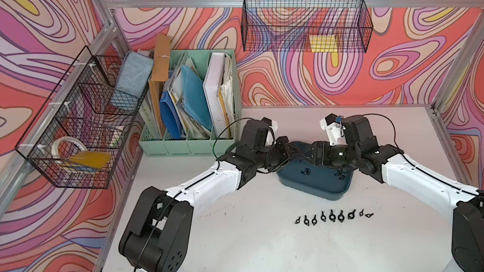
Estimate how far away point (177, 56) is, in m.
1.031
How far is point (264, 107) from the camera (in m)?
1.267
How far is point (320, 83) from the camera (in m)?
1.183
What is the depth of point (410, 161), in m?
0.610
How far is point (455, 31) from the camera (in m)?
1.013
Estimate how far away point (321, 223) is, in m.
0.918
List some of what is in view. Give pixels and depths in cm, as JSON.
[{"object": "blue folder", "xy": [195, 100], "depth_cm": 96.0}, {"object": "yellow sticky note pad", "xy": [329, 46], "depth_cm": 84.4}, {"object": "brown cardboard folder", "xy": [162, 70], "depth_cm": 87.4}, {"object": "green plastic file organizer", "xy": [195, 114], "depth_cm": 96.9}, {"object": "grey blue sponge pad", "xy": [135, 72], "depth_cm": 82.4}]
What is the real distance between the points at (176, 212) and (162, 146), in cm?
60.4
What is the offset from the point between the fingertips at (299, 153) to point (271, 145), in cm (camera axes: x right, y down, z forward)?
-8.1, -2.5, -6.0
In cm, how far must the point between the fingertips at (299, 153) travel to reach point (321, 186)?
15.0
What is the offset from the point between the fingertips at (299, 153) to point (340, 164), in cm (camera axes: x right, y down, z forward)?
9.8, 2.4, -11.4
